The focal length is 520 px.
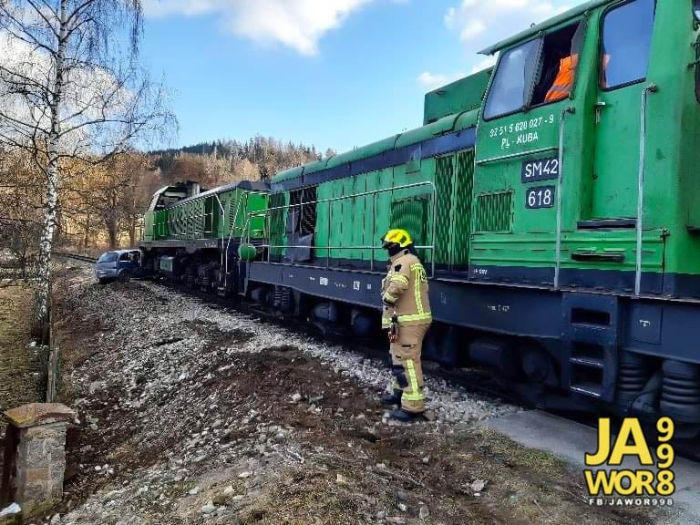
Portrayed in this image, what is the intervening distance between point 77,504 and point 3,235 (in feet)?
32.4

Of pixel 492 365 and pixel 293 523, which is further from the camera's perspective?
pixel 492 365

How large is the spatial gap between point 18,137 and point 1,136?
0.58 meters

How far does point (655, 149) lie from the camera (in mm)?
3834

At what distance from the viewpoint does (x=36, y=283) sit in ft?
48.3

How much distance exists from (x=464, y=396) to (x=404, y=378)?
3.26 feet

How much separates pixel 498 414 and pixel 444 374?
1616 millimetres

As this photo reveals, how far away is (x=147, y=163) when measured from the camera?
1920 centimetres

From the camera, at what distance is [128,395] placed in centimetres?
743

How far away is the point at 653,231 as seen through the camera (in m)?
3.80

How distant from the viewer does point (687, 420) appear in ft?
11.6

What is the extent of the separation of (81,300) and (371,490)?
17.2 metres

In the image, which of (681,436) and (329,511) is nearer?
(329,511)

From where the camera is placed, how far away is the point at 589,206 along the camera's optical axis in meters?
4.31

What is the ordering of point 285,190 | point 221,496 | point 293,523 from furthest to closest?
1. point 285,190
2. point 221,496
3. point 293,523

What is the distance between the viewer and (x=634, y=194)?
13.1 feet

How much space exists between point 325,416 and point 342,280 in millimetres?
2836

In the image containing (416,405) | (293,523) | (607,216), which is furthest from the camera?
(416,405)

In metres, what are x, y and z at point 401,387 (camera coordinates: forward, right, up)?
(5.08, 0.50, -1.21)

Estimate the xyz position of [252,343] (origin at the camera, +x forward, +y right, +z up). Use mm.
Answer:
(8742, -1635, -1346)

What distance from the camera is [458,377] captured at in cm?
648

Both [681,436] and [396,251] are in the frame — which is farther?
[396,251]

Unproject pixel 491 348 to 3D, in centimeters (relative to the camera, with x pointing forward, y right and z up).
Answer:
(508, 137, -84)
